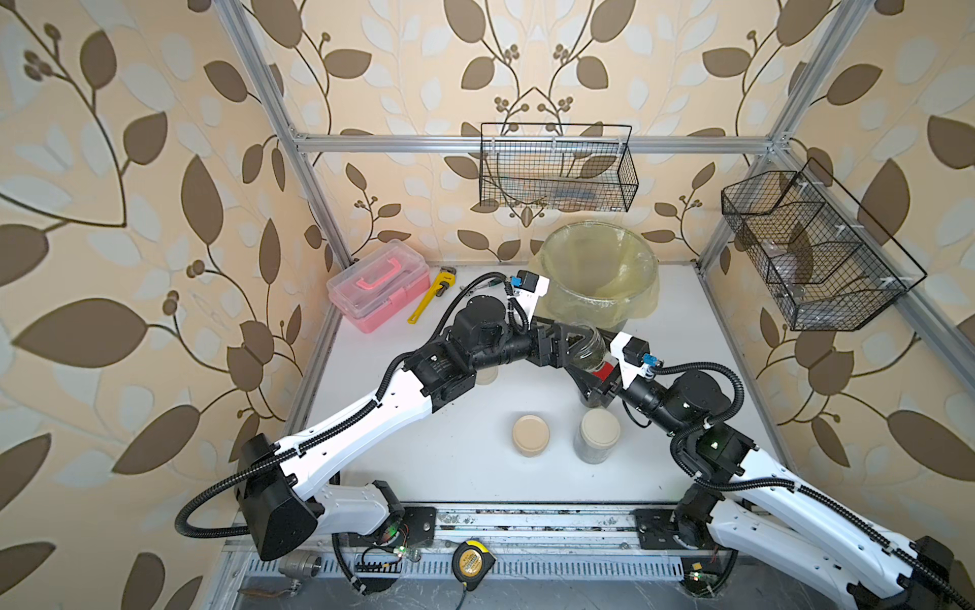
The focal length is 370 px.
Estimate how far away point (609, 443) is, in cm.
75.0
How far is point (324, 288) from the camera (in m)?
1.03
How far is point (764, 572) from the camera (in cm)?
71.5
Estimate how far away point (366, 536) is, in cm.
63.8
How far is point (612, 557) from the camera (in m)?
0.73
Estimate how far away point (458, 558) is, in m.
0.70
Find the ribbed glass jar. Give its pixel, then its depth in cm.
(586, 355), 61.2 cm
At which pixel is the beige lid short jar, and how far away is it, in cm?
(531, 436), 81.1 cm
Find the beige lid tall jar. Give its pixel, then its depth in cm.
(599, 429), 76.0 cm
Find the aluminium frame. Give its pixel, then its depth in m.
(521, 543), 0.752 m
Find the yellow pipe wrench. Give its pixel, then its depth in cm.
(447, 276), 117.5 cm
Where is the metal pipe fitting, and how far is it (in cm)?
(298, 565), 68.2 cm
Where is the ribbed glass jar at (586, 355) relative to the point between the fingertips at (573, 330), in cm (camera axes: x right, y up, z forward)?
1.4, -3.7, -4.4
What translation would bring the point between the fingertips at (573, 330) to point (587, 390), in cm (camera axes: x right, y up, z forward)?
1.8, -9.8, -3.1
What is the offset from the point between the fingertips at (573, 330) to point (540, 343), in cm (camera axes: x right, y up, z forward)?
-6.6, -1.4, -8.6
